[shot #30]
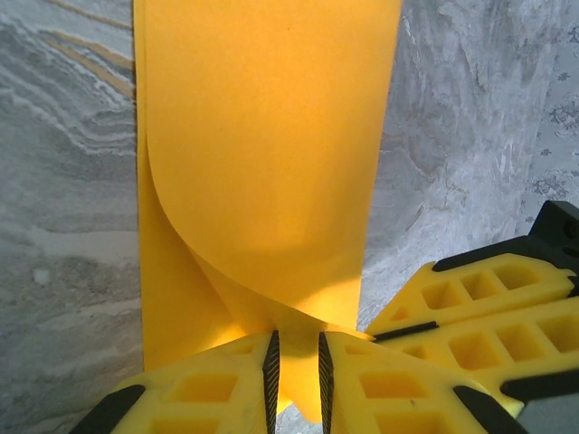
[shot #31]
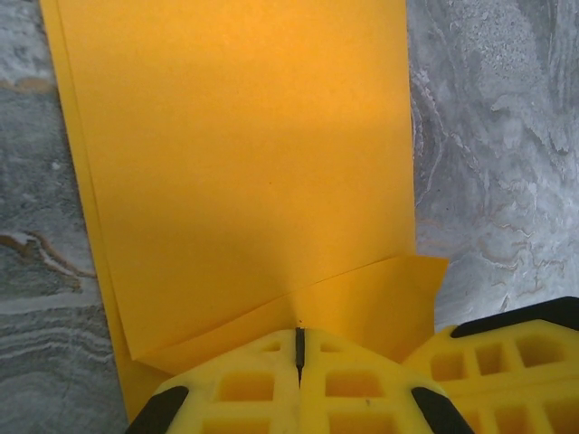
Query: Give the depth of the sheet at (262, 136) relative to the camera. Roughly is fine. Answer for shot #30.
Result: 9 cm.
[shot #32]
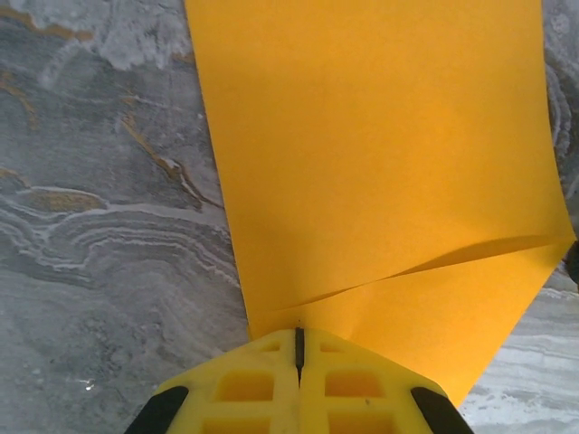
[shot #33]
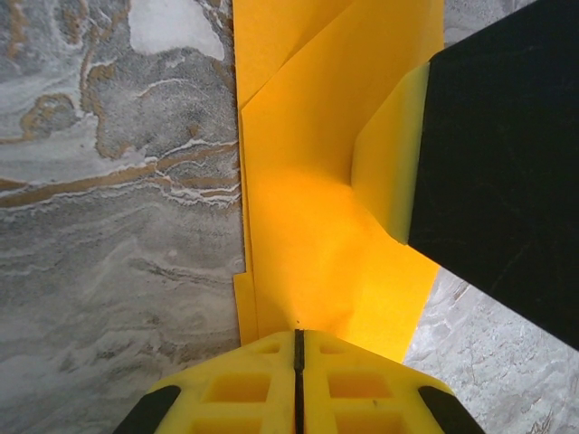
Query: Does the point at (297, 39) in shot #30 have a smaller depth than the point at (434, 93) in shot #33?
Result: Nope.
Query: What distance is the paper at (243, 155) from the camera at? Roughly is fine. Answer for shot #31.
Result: 8 cm.
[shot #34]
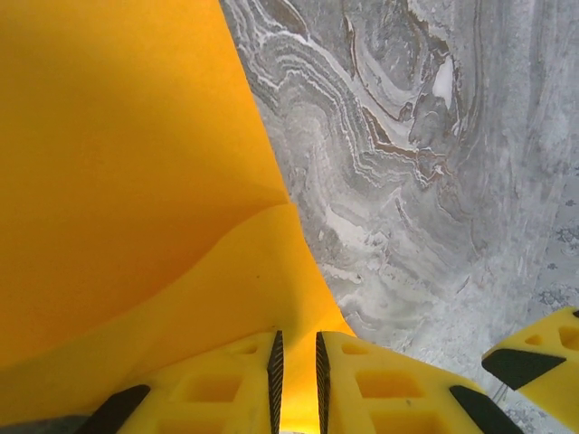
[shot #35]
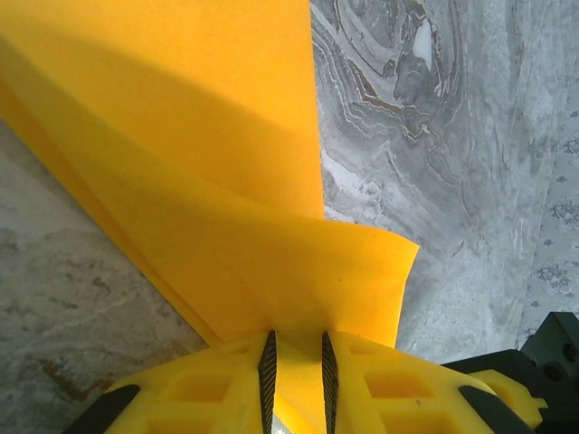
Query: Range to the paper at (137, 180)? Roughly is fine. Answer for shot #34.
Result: 6 cm.
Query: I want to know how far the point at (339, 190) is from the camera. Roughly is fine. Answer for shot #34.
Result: 10 cm.
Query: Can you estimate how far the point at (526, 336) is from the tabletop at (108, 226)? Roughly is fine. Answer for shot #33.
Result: 22 cm.
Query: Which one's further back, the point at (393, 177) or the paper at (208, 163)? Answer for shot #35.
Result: The point at (393, 177).
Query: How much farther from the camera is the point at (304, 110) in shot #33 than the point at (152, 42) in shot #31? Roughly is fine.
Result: 3 cm.
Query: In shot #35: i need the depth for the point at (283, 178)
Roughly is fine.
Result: 10 cm.
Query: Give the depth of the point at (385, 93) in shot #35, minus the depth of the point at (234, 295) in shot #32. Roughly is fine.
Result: 5 cm.
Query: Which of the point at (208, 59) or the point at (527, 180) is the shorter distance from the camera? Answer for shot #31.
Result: The point at (208, 59).
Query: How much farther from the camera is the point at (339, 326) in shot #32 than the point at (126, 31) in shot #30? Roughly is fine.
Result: 4 cm.
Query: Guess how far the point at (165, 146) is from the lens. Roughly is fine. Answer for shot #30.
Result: 7 cm.
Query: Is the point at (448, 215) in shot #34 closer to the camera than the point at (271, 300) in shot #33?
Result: Nope.
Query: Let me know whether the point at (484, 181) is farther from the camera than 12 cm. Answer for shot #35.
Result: Yep.
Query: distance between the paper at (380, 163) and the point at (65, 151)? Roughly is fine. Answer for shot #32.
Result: 8 cm.
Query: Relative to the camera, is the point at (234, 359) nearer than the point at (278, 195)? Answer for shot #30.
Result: Yep.
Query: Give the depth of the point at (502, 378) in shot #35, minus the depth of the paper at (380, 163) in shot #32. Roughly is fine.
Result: 3 cm.
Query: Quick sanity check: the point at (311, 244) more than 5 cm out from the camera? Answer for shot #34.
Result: Yep.
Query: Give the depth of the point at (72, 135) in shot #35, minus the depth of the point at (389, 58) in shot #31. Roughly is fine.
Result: -5 cm.
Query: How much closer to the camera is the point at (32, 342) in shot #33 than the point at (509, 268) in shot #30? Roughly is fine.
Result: 5 cm.
